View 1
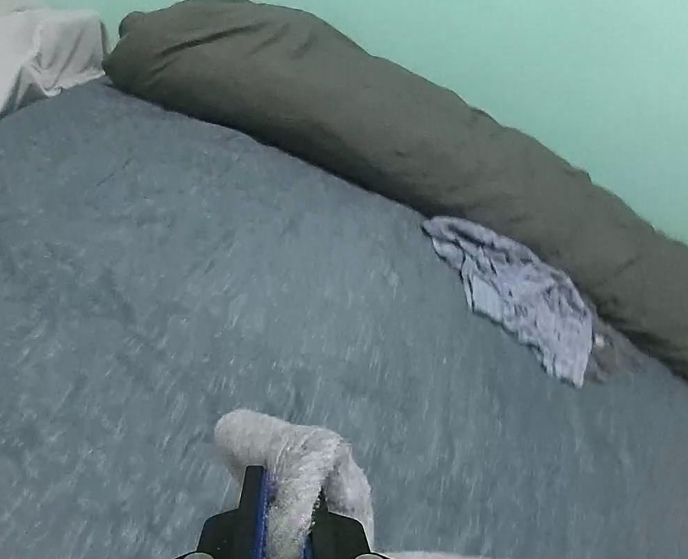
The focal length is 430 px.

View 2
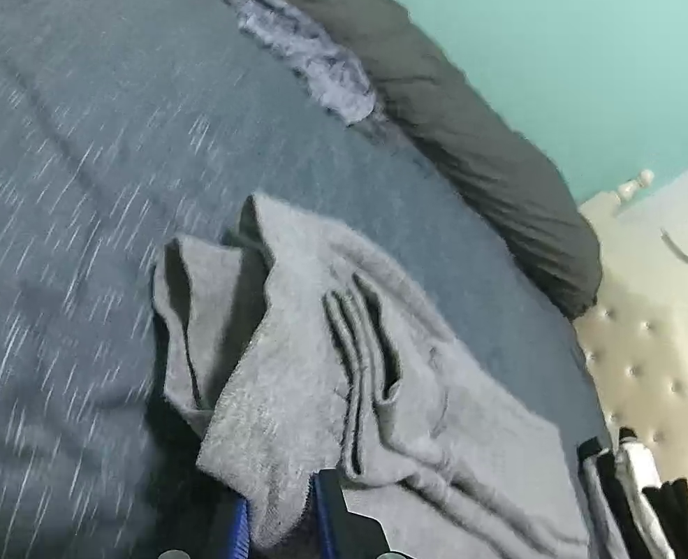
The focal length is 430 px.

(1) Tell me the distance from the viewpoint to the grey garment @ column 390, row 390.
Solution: 190 mm
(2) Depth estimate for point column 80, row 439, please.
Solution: 118 mm
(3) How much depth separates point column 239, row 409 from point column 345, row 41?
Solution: 558 mm
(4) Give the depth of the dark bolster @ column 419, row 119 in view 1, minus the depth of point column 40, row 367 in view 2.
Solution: 555 mm
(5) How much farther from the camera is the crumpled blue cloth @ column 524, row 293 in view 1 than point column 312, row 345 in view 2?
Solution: 446 mm
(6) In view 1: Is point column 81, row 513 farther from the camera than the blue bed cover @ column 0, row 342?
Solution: No
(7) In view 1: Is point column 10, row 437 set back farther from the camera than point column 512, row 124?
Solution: No
